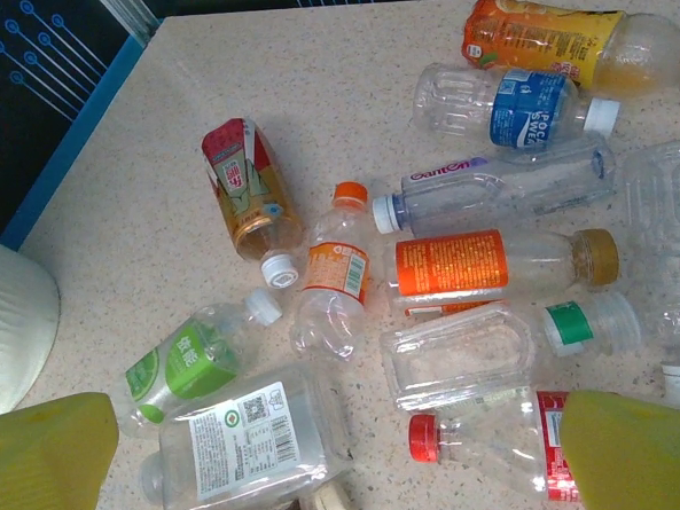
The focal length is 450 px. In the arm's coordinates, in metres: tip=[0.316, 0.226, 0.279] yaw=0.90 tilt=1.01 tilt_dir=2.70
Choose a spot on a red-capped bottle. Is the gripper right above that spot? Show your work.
Red-capped bottle: pixel (483, 438)
Spot straight below the gripper: (465, 469)
Offset right in the image ≈ 0.016 m
Offset up in the image ≈ 0.018 m
Image right, in the arm's axes = (cos(yaw), sin(yaw)) = (cos(0.90), sin(0.90)) = (0.622, 0.783)
Image up, in the arm's axes = (-sin(yaw), cos(yaw)) = (-0.783, 0.622)
Move = offset right * image right + offset up * image up = 0.016 * (0.622, 0.783) + 0.018 * (-0.783, 0.622) = (-0.004, 0.024) m
Goal = tip + move = (0.316, 0.226) + (-0.004, 0.024) = (0.312, 0.250) m
Distance to move = sqrt((-0.004)^2 + 0.024^2) = 0.024 m
Lined up (within 0.02 m)? 0.024 >= 0.02, so no
